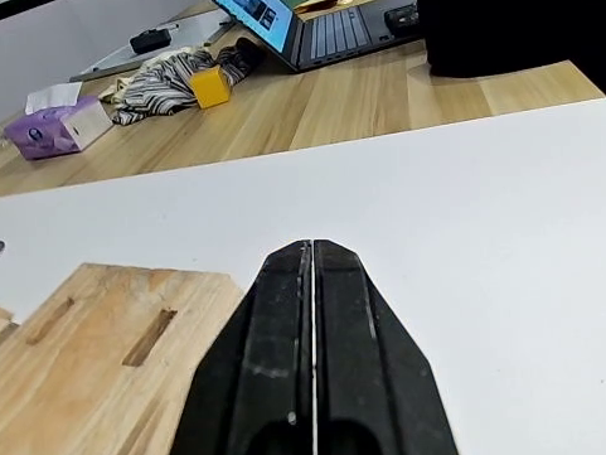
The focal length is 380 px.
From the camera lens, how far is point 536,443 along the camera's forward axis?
0.153m

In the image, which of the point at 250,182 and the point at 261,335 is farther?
the point at 250,182

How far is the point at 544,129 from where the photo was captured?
32.4 cm

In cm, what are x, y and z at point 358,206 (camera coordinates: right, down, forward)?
(4.5, -1.7, 31.1)

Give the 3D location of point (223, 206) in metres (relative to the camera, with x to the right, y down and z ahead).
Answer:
(-0.075, -0.020, 0.365)

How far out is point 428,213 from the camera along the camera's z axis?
0.919 ft

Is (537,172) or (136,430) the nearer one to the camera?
(136,430)

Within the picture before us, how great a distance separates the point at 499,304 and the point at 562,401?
2.21 inches

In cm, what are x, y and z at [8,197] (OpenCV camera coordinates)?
(-39.9, -4.0, 52.3)

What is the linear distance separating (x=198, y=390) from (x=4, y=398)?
0.222 m

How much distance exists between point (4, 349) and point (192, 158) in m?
0.306

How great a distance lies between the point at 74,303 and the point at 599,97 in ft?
1.572

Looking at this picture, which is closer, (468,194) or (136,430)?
(136,430)

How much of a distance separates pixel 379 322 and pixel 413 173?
0.279 meters

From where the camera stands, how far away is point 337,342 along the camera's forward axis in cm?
6.2

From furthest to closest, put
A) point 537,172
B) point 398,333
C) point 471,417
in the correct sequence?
point 537,172 → point 471,417 → point 398,333

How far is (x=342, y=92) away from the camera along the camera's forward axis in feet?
1.725

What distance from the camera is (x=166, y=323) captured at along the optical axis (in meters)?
0.221

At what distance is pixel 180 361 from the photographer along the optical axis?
198 mm

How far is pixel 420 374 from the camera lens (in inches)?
2.32

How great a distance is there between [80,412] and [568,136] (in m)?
0.383

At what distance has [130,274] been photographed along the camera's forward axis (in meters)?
0.269

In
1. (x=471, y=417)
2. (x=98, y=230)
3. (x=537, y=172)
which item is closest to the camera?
(x=471, y=417)
